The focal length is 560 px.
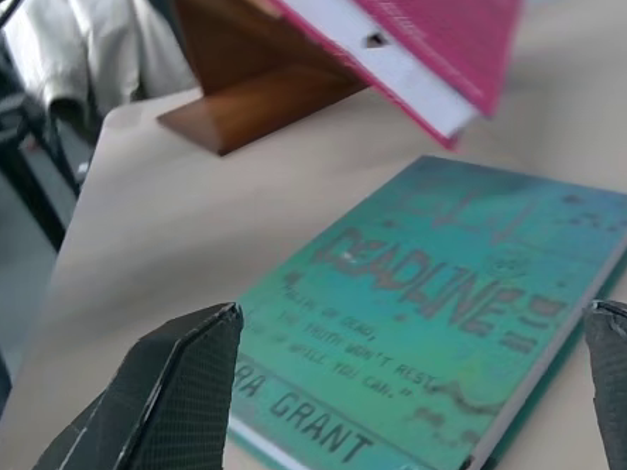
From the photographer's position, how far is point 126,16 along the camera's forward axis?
1.438 meters

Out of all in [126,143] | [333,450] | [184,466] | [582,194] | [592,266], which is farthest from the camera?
[126,143]

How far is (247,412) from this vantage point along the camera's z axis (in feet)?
0.825

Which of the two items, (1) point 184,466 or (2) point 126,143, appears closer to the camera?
(1) point 184,466

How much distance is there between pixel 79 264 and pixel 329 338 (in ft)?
0.921

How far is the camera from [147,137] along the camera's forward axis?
0.693 m

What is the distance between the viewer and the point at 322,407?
0.243 meters

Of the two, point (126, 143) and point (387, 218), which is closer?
point (387, 218)

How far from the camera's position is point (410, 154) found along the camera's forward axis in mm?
487

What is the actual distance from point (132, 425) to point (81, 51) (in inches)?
59.62

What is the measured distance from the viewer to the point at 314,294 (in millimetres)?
311

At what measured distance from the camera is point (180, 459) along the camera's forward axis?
0.072m

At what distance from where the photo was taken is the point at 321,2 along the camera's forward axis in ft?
0.918

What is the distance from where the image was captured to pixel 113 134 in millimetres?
735

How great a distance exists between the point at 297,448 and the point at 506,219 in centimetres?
18.1

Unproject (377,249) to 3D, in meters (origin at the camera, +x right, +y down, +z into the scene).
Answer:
(0.039, 0.009, 0.331)

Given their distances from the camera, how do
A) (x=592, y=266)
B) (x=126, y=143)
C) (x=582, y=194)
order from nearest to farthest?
(x=592, y=266), (x=582, y=194), (x=126, y=143)

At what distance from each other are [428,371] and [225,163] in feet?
1.263

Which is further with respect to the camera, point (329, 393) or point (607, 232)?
point (607, 232)

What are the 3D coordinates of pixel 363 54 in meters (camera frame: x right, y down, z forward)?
(0.026, -0.092, 0.288)

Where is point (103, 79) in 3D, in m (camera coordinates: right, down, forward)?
(-0.504, -0.375, 1.411)

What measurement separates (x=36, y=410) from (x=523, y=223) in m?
0.308

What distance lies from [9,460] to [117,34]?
1.310 m
